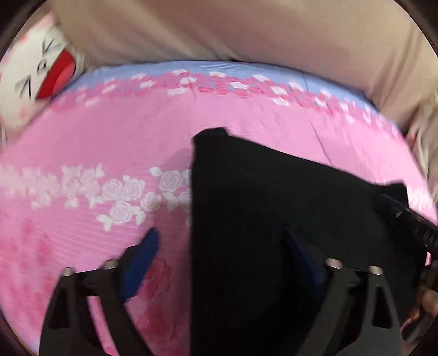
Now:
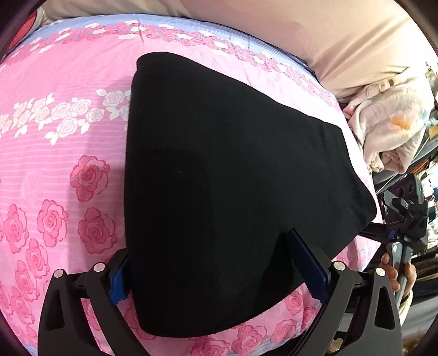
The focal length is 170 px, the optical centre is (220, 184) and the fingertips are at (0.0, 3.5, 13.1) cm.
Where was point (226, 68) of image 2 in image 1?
[291, 124]
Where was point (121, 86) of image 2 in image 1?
[178, 163]
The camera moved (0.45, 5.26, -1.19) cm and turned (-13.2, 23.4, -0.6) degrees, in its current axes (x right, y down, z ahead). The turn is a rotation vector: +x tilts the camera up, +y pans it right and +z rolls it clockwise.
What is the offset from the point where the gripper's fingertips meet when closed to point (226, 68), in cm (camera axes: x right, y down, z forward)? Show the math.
In image 1: (291, 124)
Lens distortion: too large to triangulate
Estimated depth: about 23.8 cm
Right of the camera: about 1.1 cm
Down from the camera: about -19.6 cm
From the fingertips = (right, down, depth) - fingertips = (1.1, -19.6, 23.8) - (0.0, 3.5, 13.1) = (1.1, -23.1, 10.7) cm
Between the fingers? no
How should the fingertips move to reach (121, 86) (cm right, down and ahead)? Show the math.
In image 1: (178, 163)
Lens distortion: too large to triangulate
Estimated depth: about 14.3 cm
Right of the camera: about -11.1 cm
Down from the camera: about -11.1 cm
From the fingertips = (right, down, depth) - fingertips = (-11.1, -11.1, 14.3) - (0.0, 3.5, 13.1) = (-11.1, -14.6, 1.2) cm
Between the fingers? no
